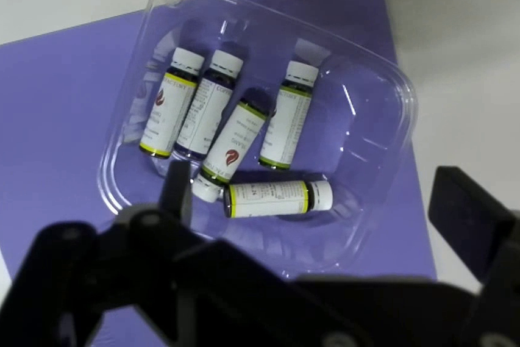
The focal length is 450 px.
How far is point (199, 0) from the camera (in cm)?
32.4
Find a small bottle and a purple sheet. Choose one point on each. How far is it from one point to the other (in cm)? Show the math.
Small bottle: pixel (296, 196), depth ≈ 32.7 cm
Purple sheet: pixel (30, 100), depth ≈ 33.1 cm
Difference in the image plane ≈ 20.8 cm
Depth difference = 33.1 - 32.7 = 0.4 cm
Straight-line distance = √(difference in the image plane² + depth difference²) = √(20.8² + 0.4²) = 20.8 cm
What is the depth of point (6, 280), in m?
0.354
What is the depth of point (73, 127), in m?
0.335
